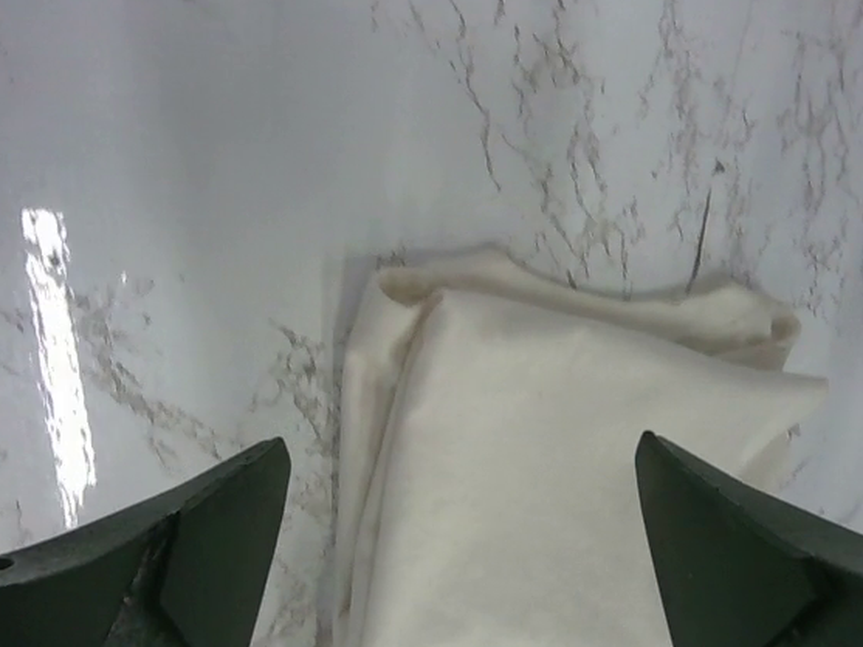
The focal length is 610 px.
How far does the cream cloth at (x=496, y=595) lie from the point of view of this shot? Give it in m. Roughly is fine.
0.28 m
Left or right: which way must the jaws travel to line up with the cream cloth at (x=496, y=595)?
Right
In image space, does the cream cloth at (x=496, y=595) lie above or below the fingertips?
Below
